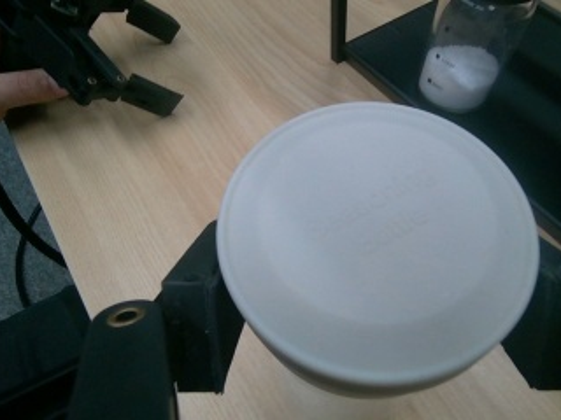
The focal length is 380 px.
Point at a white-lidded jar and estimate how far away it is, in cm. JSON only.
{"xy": [377, 240], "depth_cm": 7.4}
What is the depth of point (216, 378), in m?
0.074
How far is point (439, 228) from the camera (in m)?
0.075
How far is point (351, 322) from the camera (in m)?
0.065
